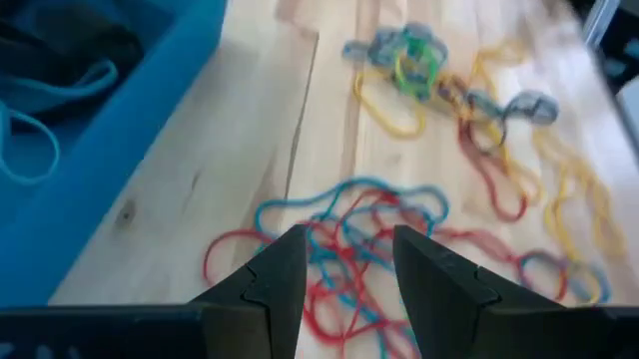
> TCP to the teal bin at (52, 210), side/vertical/depth components?
left by 11.3 cm, up by 0.4 cm and forward by 1.4 cm
